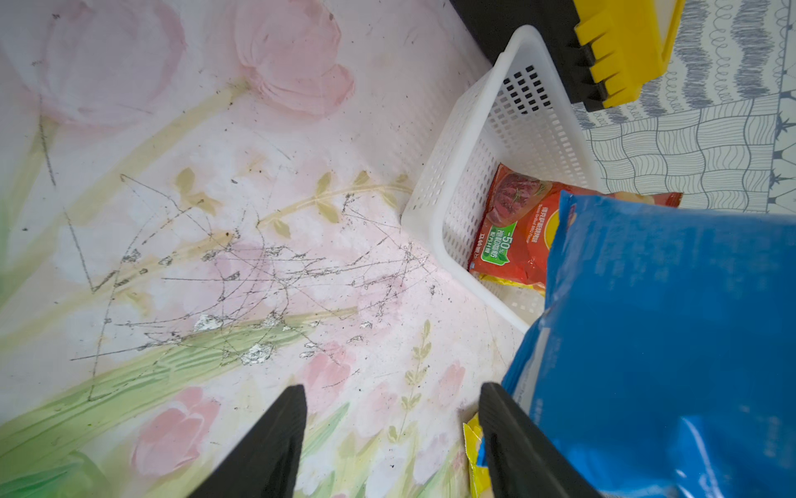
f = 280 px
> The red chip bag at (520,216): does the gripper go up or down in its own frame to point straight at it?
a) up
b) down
b) down
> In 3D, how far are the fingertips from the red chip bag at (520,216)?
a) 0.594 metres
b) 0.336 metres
b) 0.336 metres
